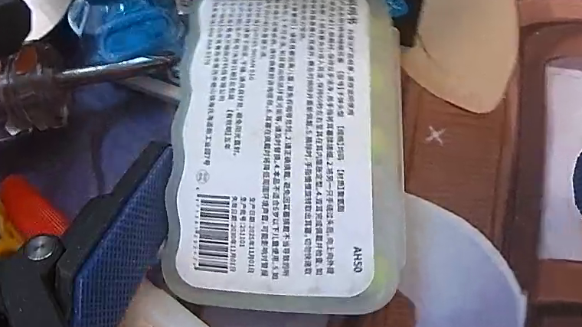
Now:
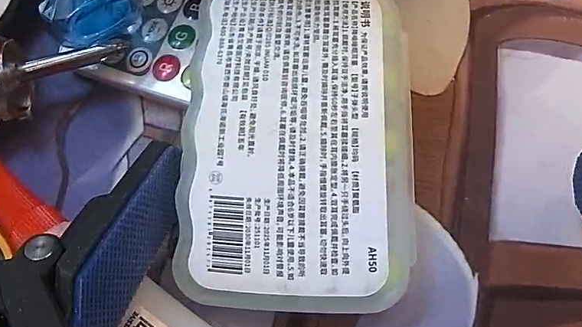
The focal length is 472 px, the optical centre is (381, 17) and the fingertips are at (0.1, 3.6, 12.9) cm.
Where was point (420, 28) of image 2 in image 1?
[469, 44]
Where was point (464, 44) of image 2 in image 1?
[513, 61]
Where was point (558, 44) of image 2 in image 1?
out of view
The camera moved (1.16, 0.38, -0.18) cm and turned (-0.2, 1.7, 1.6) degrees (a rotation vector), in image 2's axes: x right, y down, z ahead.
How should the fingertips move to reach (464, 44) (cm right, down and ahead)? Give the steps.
Same point in image 1: (513, 61)
Lens distortion: too large to triangulate
Depth by eye ≈ 14.6 cm
Right of the camera = (x − centre x) × depth ÷ focal length = (464 − 381) × 14.6 ÷ 472 = 2.6 cm
Down from the camera = (y − centre y) × depth ÷ focal length = (44 − 17) × 14.6 ÷ 472 = 0.8 cm
From the fingertips = (right, down, depth) − fingertips = (2.6, 0.8, 14.6) − (0.1, 3.6, 12.9) = (2.5, -2.8, 1.7) cm
Would the fingertips close on that exact spot? no
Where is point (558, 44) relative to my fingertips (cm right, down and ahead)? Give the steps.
Same point in image 1: out of view, so can't triangulate
Depth by eye ≈ 14.9 cm
Right of the camera ≈ 5.9 cm
Down from the camera ≈ 0.9 cm
From the fingertips = (right, down, depth) − fingertips = (5.9, 0.9, 14.9) − (0.1, 3.6, 12.9) = (5.8, -2.7, 2.0) cm
Would the fingertips close on that exact spot? no
